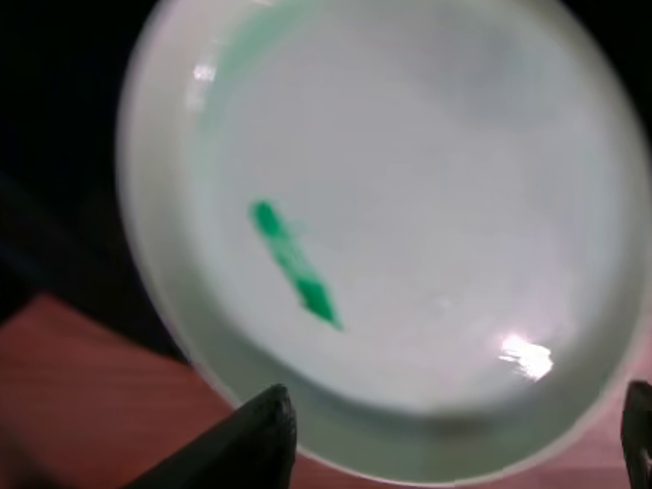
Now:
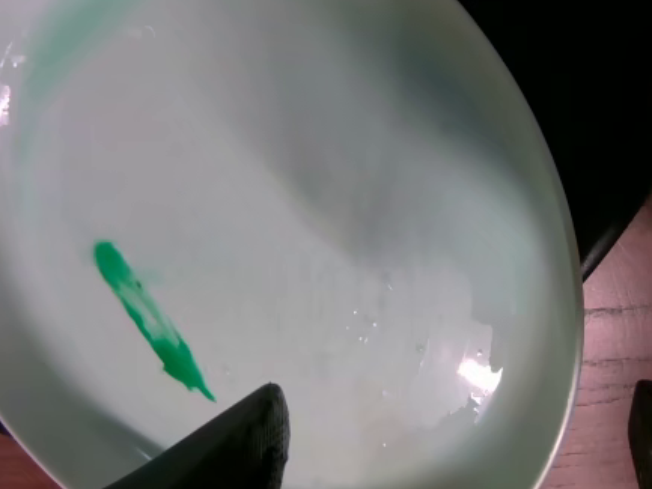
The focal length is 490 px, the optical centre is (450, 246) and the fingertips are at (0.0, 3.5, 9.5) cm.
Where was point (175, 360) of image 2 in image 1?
[313, 297]
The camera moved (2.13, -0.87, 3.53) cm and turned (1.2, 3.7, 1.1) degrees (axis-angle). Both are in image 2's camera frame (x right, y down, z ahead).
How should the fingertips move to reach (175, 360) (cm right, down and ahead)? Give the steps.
In image 1: (313, 297)
Lens distortion: small
With the camera's turn undone = (313, 297) rotated by (-1.2, -3.7, -1.1) degrees = (279, 312)
Shift in x = 279 - 175 = 104 px
Pixels from centre = 279 - 450 = -171 px
Depth = (focal length · move right - pixels from centre · move ahead) / shift = (490 · 2.13 - (-171) · 3.53) / 104 = (1043.7 - (-603.63)) / 104 = 1647.33 / 104 = 15.8 cm
Right of the camera = (x - centre x) · depth / focal length = (175 - 450) · 15.8 / 490 = -8.9 cm
Down from the camera = (y - centre y) · depth / focal length = (360 - 246) · 15.8 / 490 = 3.7 cm
Offset = (right, down, depth) - fingertips = (-8.9, 3.7, 15.8) - (0.0, 3.5, 9.5) = (-8.9, 0.2, 6.3) cm
Between the fingers? no
